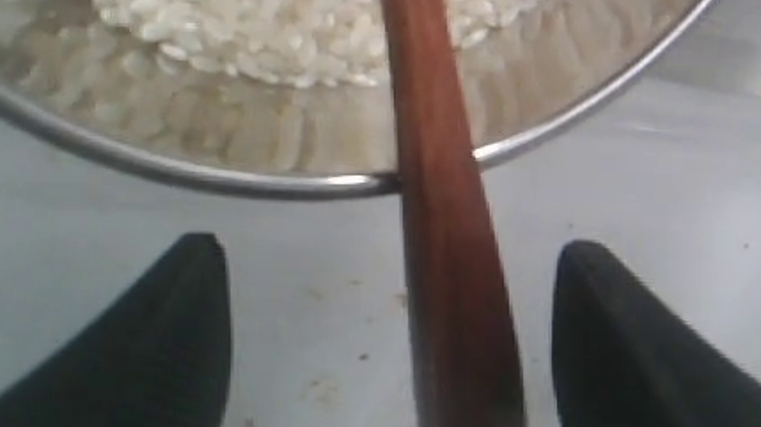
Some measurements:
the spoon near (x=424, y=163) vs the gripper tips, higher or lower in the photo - Higher.
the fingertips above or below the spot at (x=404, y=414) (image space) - Above.
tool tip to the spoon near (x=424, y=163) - 3.0 centimeters.
